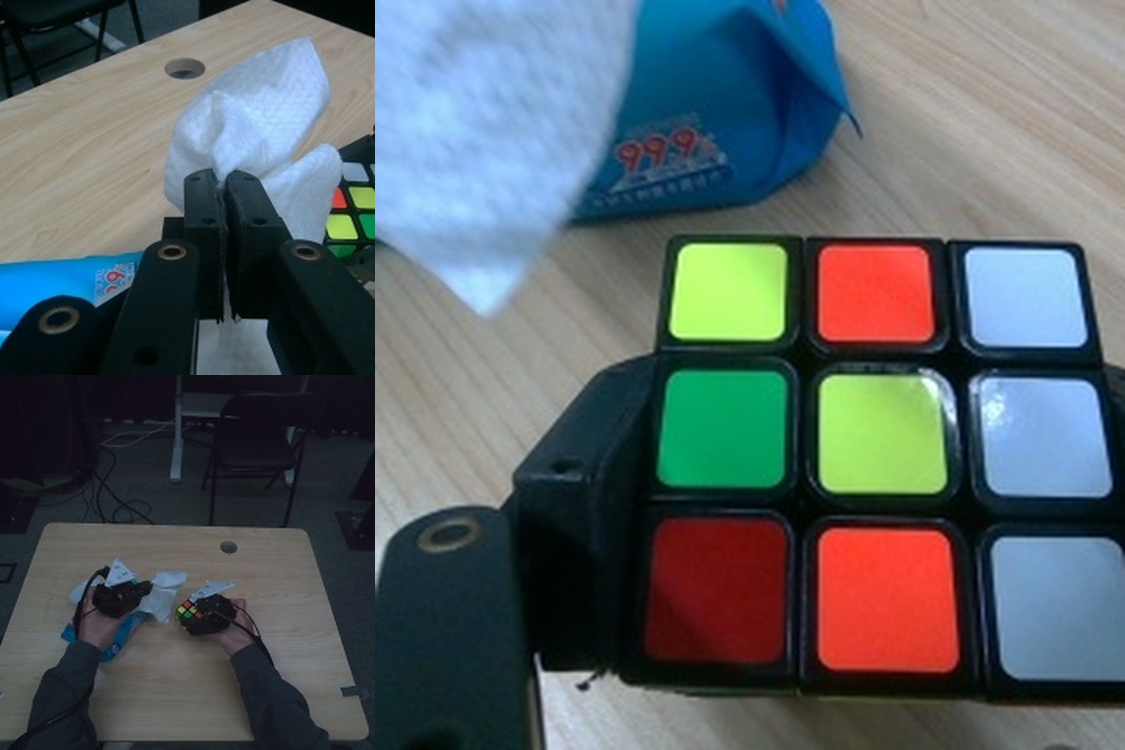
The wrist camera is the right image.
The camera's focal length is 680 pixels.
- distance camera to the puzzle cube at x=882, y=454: 7.0 centimetres.
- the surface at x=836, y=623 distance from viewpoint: 6.3 centimetres.
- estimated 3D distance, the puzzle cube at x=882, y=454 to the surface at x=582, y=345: 12.3 centimetres.
